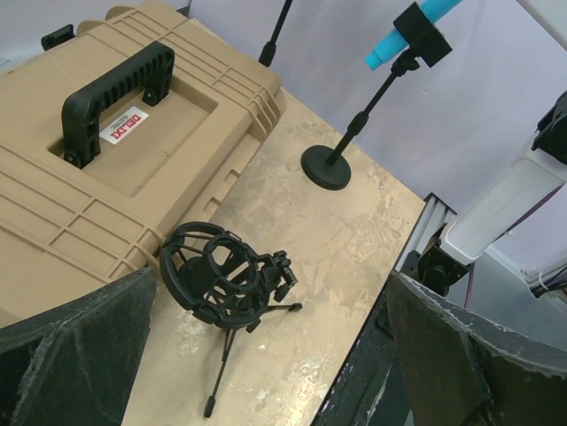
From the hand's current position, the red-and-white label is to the left.
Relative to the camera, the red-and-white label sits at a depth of 38.7 cm.
